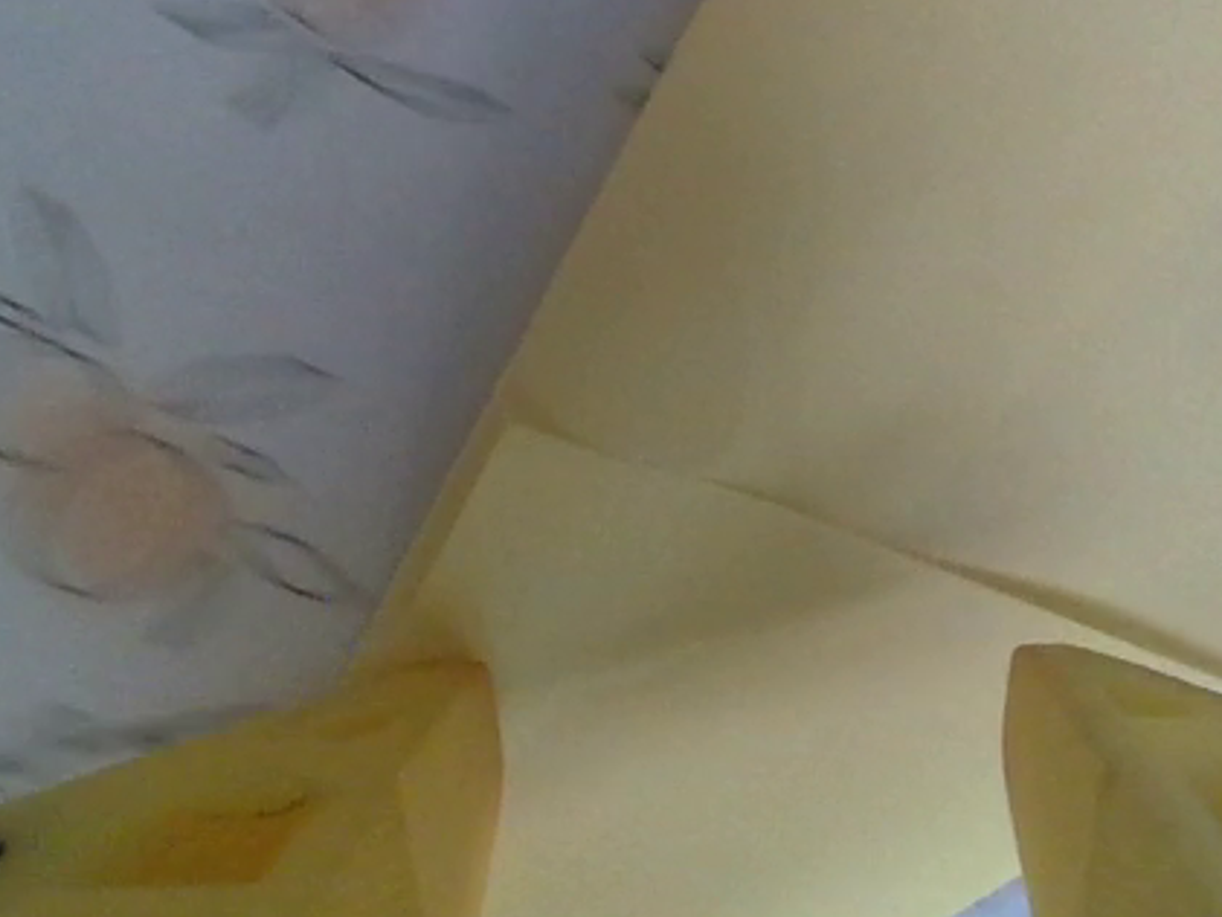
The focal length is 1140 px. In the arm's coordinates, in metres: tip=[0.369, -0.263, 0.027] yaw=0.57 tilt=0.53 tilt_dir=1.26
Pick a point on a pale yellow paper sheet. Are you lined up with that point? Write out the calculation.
Pale yellow paper sheet: at (982, 320)
Going straight down, the gripper lands at: (717, 673)
Offset right in the picture ~ 0.027 m
Offset up in the picture ~ 0.030 m
Picture right, in the arm's axes = (cos(yaw), sin(yaw)) = (cos(0.57), sin(0.57)) = (0.842, 0.540)
Picture up, in the arm's axes = (-sin(yaw), cos(yaw)) = (-0.540, 0.842)
Move = offset right * picture right + offset up * picture up = 0.027 * (0.842, 0.540) + 0.030 * (-0.540, 0.842) = (0.007, 0.040) m
New position = tip + move = (0.369, -0.263) + (0.007, 0.040) = (0.376, -0.223) m
Length of the move = sqrt(0.007**2 + 0.040**2) = 0.041 m
Lined up (within 0.02 m)? 0.041 >= 0.02, so no
